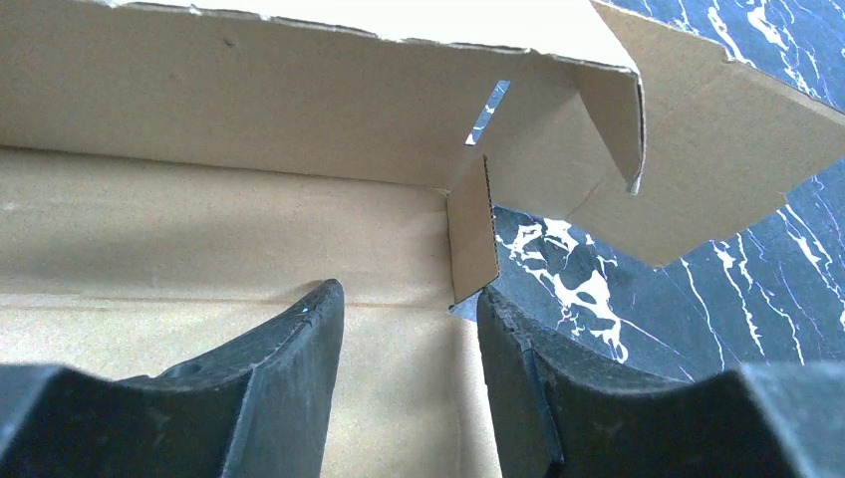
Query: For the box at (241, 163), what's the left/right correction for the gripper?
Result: 2.3 in left
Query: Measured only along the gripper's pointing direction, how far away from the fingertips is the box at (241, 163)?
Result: 1.5 in
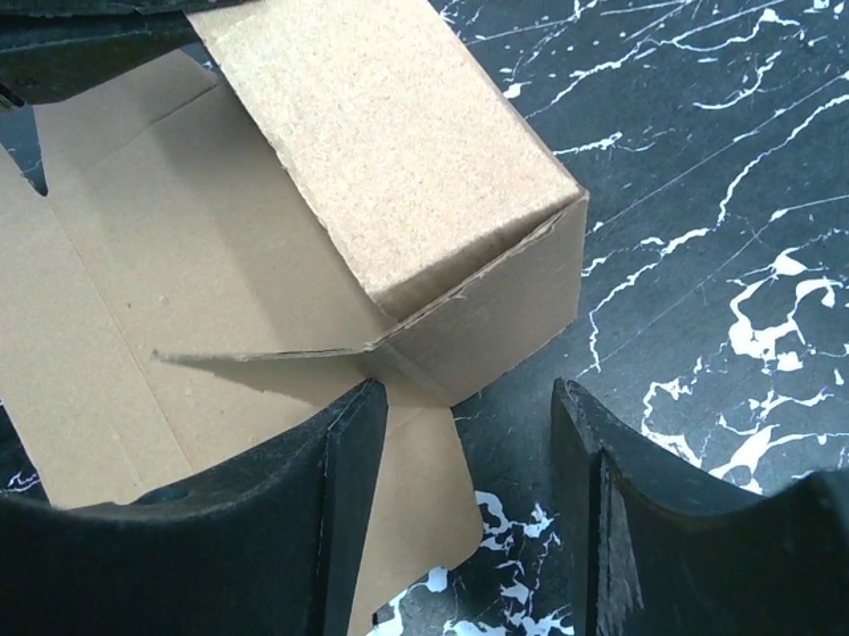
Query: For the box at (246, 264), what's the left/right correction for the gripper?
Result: 3.5 in left
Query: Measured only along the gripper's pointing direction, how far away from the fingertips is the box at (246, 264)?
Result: 3.2 in
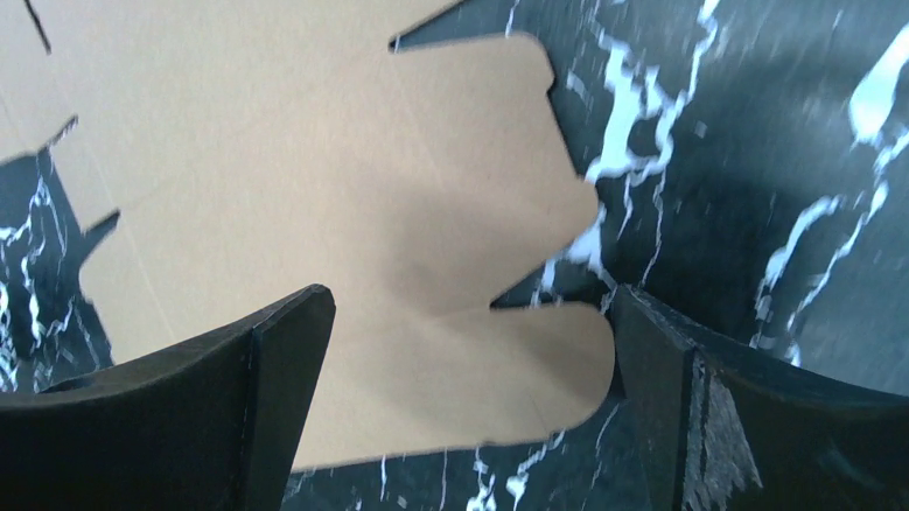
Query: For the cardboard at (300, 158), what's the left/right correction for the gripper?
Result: 2.6 in left
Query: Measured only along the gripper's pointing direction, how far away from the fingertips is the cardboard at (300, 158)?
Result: 2.5 in
